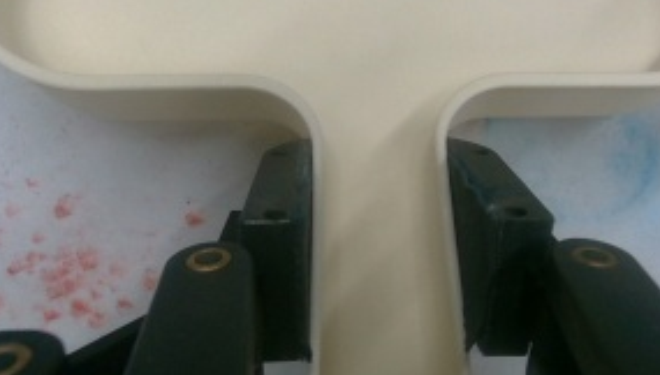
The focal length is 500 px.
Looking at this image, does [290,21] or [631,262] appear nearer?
[631,262]

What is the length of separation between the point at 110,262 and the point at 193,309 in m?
0.078

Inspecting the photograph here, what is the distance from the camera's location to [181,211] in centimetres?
12.5

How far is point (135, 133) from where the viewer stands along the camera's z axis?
13.0 centimetres

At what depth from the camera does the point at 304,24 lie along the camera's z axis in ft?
0.374

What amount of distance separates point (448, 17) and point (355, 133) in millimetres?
35

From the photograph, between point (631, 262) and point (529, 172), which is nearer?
point (631, 262)

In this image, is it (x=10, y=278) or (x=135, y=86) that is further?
(x=10, y=278)

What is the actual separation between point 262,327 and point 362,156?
4.8 cm

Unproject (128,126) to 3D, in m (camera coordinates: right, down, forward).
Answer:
(-0.051, -0.015, 0.131)

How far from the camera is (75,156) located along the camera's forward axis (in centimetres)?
12.9

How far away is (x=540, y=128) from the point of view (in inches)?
5.08

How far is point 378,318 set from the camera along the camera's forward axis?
0.095 m

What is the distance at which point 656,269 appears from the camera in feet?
0.395

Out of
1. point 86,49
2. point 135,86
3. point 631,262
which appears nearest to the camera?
point 631,262

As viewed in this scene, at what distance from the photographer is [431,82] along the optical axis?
10.9 centimetres

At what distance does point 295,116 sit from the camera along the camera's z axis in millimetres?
94

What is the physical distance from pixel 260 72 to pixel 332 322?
5.6cm

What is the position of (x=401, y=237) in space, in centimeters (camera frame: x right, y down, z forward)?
(1.4, 1.0, 10.0)

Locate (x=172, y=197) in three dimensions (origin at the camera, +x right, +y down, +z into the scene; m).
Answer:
(-0.039, 0.003, 0.126)

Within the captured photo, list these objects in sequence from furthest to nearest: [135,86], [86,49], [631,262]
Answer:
1. [86,49]
2. [135,86]
3. [631,262]

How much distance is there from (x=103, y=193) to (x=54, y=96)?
3.6 centimetres

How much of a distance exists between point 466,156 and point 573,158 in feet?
0.182
